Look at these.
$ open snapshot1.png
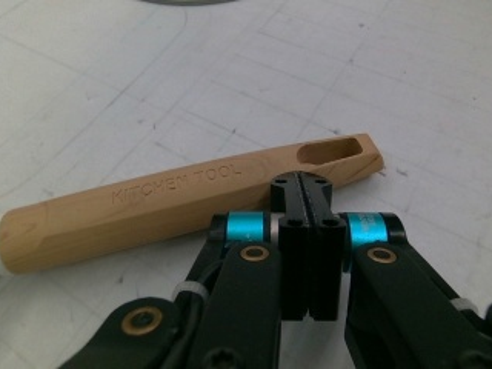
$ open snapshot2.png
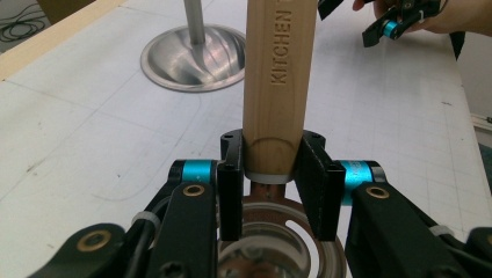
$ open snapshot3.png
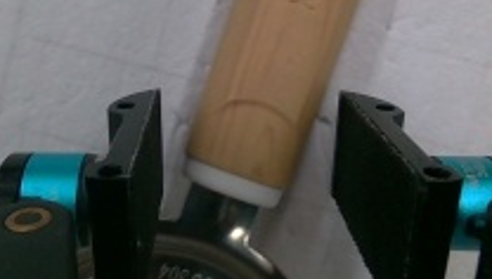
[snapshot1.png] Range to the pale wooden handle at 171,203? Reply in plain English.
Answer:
The pale wooden handle at 171,203 appears at a camera distance of 10.3 cm.
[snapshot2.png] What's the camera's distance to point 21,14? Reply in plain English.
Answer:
Looking through the camera, point 21,14 is about 159.1 cm away.
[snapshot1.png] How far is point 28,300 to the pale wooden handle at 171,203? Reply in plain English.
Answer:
distance from point 28,300 to the pale wooden handle at 171,203 is roughly 5.4 cm
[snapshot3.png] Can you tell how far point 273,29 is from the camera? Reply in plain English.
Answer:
Measured from the camera, point 273,29 is 9.5 cm away.
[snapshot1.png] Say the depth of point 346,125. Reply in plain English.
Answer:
The range from the camera to point 346,125 is 13.1 cm.
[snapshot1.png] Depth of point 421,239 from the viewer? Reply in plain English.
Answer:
The distance between the lens and point 421,239 is 10.5 cm.
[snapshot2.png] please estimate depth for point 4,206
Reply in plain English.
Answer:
The camera is separated from point 4,206 by 19.4 cm.
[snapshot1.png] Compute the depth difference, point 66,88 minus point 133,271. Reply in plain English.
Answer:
The extra depth of point 66,88 over point 133,271 is 4.6 cm.
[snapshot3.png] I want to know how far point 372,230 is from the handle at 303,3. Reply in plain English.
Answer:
A straight line from point 372,230 to the handle at 303,3 would be 4.2 cm long.
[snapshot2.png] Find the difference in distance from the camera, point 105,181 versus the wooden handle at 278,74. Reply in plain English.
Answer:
Depth-wise, point 105,181 exceeds the wooden handle at 278,74 by 11.9 cm.
